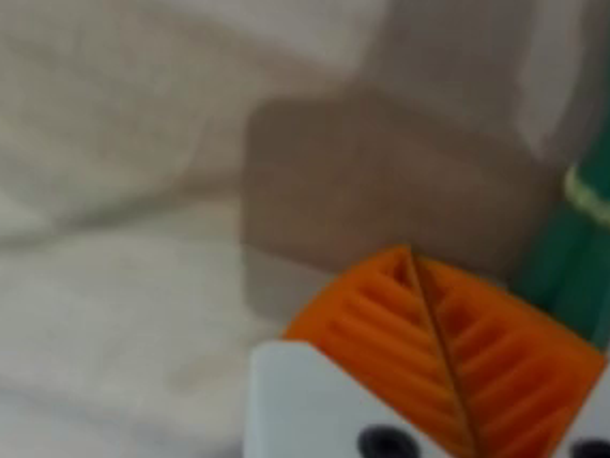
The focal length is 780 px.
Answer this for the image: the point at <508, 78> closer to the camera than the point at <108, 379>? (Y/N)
Y
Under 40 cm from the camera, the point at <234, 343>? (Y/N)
Y
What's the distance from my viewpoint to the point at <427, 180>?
18 cm
